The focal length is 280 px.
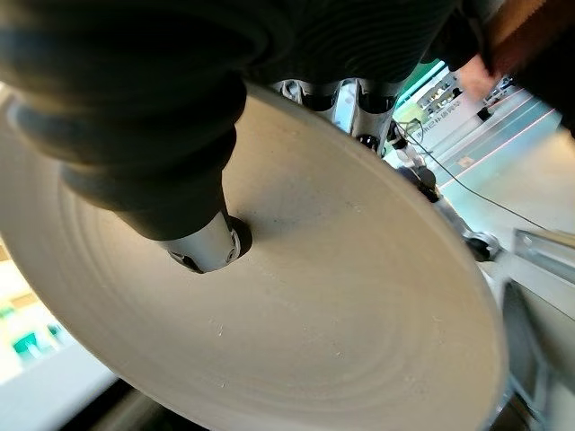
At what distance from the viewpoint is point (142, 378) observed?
0.645 ft

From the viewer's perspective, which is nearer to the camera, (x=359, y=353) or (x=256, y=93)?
(x=256, y=93)

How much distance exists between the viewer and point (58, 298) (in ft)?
0.564

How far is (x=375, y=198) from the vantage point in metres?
0.104

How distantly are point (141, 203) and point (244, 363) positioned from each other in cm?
15.3

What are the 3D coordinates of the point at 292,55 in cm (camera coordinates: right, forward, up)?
(0.6, 8.8, 5.4)

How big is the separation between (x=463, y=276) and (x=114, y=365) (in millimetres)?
211

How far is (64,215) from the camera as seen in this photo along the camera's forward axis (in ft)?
0.528

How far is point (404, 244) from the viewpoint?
11.5cm

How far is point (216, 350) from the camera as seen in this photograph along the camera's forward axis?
19.2 centimetres

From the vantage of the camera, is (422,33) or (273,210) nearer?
(422,33)

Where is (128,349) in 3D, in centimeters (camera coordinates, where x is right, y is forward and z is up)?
(-9.9, 19.4, -8.2)

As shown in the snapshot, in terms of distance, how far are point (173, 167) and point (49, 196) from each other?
0.150 metres

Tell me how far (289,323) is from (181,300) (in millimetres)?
72

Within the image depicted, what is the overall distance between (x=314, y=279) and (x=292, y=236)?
0.084ft

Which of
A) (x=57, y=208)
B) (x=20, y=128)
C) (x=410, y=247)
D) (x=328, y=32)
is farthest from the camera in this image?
(x=57, y=208)

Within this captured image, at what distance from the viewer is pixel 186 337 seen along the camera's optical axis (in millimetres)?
193

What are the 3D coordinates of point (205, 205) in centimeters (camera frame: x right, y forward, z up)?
(-2.0, 8.2, 0.7)

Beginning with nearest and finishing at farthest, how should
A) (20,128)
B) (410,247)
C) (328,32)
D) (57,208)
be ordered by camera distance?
(20,128) → (328,32) → (410,247) → (57,208)

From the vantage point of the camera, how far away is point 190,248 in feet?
0.317

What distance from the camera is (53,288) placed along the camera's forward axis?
0.556 feet

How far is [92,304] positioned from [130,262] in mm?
37
